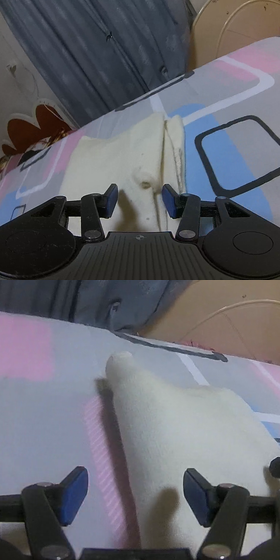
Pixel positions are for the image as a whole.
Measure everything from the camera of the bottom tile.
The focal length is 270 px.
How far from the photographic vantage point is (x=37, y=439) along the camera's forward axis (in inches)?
8.89

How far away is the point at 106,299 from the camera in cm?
116.0

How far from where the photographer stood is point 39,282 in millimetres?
1090

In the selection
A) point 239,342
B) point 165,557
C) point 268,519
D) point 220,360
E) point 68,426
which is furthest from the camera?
point 239,342

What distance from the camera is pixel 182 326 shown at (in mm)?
1424

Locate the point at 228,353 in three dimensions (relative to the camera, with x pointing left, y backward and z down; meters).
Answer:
(-0.550, -1.617, -0.408)

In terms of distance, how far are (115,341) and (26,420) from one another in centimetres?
25.6

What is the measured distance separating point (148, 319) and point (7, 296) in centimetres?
67.4

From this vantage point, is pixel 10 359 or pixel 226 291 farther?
pixel 226 291

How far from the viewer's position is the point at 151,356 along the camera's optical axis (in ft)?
1.462

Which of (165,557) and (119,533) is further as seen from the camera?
(119,533)

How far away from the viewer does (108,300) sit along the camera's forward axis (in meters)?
1.167

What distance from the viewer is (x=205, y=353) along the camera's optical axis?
550 mm

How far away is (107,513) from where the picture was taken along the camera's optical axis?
19.6cm

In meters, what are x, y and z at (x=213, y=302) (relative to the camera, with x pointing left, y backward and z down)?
(-0.407, -1.378, -0.639)

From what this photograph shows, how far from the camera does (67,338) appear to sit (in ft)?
1.306

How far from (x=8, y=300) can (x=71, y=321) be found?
320 millimetres

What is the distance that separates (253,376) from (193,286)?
37.66 inches

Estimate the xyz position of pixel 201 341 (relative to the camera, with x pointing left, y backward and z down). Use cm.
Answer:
(-35.9, -152.1, -44.8)

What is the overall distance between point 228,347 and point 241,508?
1.655 meters

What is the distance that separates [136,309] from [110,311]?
12.5 cm

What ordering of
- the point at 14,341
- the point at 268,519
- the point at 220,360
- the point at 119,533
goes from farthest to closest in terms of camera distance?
the point at 220,360, the point at 14,341, the point at 119,533, the point at 268,519

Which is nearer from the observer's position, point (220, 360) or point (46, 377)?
point (46, 377)
